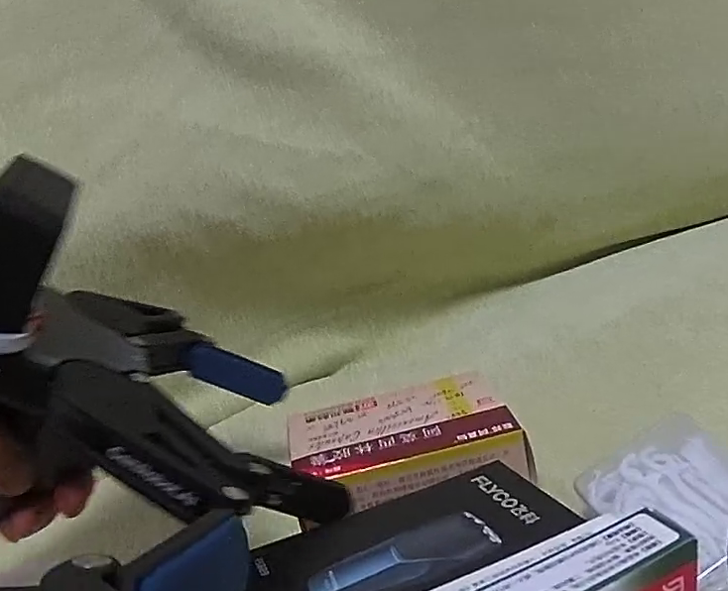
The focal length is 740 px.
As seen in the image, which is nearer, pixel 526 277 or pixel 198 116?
pixel 198 116

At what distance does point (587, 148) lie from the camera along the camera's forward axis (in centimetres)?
48.9

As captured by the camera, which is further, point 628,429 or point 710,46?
point 710,46

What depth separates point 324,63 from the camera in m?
0.470

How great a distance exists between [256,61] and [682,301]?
308 mm

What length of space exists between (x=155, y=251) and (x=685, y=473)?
1.147ft

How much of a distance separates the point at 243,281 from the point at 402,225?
0.112m

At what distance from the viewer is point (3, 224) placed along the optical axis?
23.4cm

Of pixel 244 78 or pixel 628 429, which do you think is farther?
pixel 244 78

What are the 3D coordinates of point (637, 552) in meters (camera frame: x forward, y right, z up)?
(0.162, 0.065, -0.062)

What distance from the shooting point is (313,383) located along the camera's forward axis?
1.679ft

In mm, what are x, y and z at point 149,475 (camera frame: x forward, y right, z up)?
(227, -70, -56)

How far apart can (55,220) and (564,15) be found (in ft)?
1.210

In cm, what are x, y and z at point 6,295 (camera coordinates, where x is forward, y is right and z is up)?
(23.9, -12.7, 0.2)

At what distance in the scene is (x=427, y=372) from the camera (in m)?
0.459

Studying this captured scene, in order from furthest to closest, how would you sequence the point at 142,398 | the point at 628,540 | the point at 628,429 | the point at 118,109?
the point at 118,109
the point at 628,429
the point at 142,398
the point at 628,540

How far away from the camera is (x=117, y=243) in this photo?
1.520ft

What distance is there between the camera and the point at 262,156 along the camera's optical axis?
47.0 cm

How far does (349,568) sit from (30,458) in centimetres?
12.5

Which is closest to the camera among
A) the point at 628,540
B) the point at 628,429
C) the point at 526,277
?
the point at 628,540

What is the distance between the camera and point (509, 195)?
49.6cm

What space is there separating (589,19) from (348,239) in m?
0.223

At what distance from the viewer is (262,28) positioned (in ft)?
1.523
